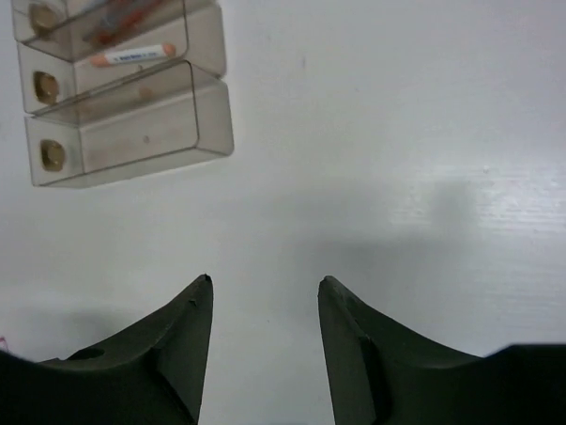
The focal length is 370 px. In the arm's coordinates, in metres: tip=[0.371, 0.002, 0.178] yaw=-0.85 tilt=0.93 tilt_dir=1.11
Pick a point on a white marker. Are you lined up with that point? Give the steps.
White marker: at (162, 51)
Going straight down, the gripper lands at: (366, 250)
Gap right in the image ≈ -0.212 m
Gap up in the image ≈ 0.207 m
Image right, in the arm's axes = (cos(yaw), sin(yaw)) = (cos(-0.85), sin(-0.85)) = (0.660, -0.751)
Image up, in the arm's axes = (-sin(yaw), cos(yaw)) = (0.751, 0.660)
Move = gap right × image right + gap up × image up = -0.212 × (0.660, -0.751) + 0.207 × (0.751, 0.660) = (0.016, 0.296) m
Target = tip + move = (0.371, 0.002) + (0.016, 0.296) = (0.387, 0.298) m
Length of the move = √(0.016² + 0.296²) = 0.296 m
Lined up (within 0.02 m)? 0.296 ≥ 0.02, so no
